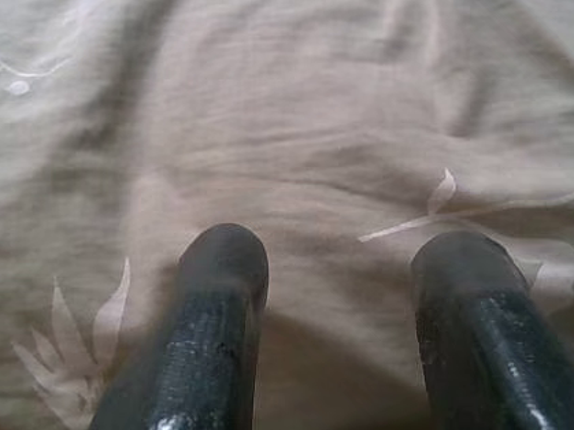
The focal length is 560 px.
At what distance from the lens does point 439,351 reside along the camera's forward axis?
0.271ft

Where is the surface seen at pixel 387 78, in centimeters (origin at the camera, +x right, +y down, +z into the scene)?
(4.5, -6.1, 24.9)

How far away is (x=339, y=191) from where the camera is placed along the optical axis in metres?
0.225

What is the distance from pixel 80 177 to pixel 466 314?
0.618ft

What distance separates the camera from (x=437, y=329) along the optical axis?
0.083 meters

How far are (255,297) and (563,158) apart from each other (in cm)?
19.5

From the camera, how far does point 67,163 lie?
8.88 inches

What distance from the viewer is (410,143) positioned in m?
0.234

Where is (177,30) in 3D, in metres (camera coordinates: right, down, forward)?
(-0.051, -0.085, 0.258)

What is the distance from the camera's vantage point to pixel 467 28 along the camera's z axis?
0.858ft

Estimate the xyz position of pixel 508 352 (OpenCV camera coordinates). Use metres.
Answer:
(0.026, 0.016, 0.062)

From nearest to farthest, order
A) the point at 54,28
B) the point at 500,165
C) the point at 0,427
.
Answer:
the point at 0,427
the point at 500,165
the point at 54,28

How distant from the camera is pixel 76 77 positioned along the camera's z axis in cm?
24.4

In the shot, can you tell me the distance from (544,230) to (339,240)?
85 mm

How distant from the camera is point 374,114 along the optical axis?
240mm

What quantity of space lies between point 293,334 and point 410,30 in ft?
0.501

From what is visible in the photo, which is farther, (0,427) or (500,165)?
(500,165)

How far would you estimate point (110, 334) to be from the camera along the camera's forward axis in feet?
0.675

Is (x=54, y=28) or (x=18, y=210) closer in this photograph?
(x=18, y=210)

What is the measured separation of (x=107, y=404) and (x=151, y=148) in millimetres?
181

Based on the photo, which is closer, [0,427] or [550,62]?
[0,427]

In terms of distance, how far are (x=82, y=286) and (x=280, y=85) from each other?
0.388 feet

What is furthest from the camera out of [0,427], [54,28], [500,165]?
[54,28]
